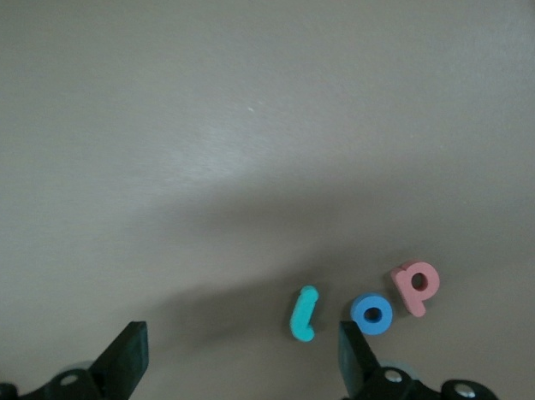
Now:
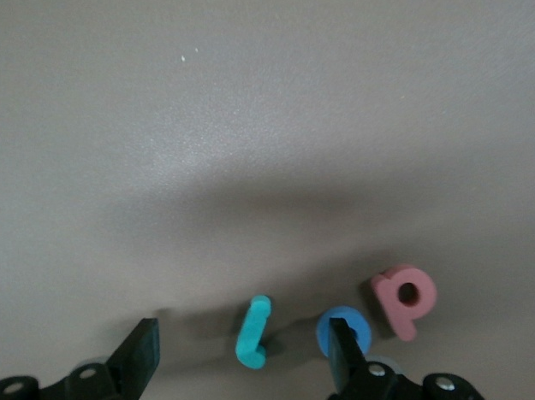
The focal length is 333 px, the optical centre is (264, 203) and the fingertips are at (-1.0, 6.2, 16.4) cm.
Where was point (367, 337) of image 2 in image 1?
[389, 314]
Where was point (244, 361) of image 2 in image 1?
[297, 335]
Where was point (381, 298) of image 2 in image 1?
[398, 285]
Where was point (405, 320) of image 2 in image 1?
[417, 301]
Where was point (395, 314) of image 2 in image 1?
[410, 296]
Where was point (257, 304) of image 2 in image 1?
[306, 293]
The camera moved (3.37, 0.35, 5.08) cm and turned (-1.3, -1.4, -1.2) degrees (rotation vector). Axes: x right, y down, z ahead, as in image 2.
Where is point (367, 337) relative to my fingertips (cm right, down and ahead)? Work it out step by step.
In image 1: (389, 314)
Lens distortion: small
With the camera's turn undone = (389, 314) rotated by (1.3, 1.4, 1.2) degrees = (395, 309)
Disparity in x = 395 - 367 = 28 px
Pixels from centre = 395 - 264 = 131 px
Depth = (focal length × move right - pixels from centre × move ahead) / disparity = (333 × 3.37 - 131 × 5.08) / 28 = (1122.21 - 665.48) / 28 = 456.73 / 28 = 16.3 cm
Right of the camera = (x - centre x) × depth / focal length = (367 - 264) × 16.3 / 333 = 5.0 cm
Down from the camera = (y - centre y) × depth / focal length = (337 - 203) × 16.3 / 333 = 6.6 cm
Offset = (right, down, depth) - fingertips = (5.0, 6.6, 16.3) - (-1.0, 6.2, 16.4) = (6.0, 0.4, -0.1) cm
Between the fingers? no
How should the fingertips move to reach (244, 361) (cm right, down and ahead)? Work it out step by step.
In image 1: (297, 335)
Lens distortion: small
With the camera's turn undone = (297, 335) rotated by (1.3, 1.4, 1.2) degrees = (302, 327)
Disparity in x = 302 - 244 = 58 px
Pixels from centre = 302 - 264 = 38 px
Depth = (focal length × move right - pixels from centre × move ahead) / disparity = (333 × 3.37 - 38 × 5.08) / 58 = (1122.21 - 193.04) / 58 = 929.17 / 58 = 16.0 cm
Right of the camera = (x - centre x) × depth / focal length = (244 - 264) × 16.0 / 333 = -1.0 cm
Down from the camera = (y - centre y) × depth / focal length = (361 - 203) × 16.0 / 333 = 7.6 cm
Offset = (right, down, depth) - fingertips = (-1.0, 7.6, 16.0) - (-1.0, 6.2, 16.4) = (0.0, 1.4, -0.4) cm
Between the fingers? maybe
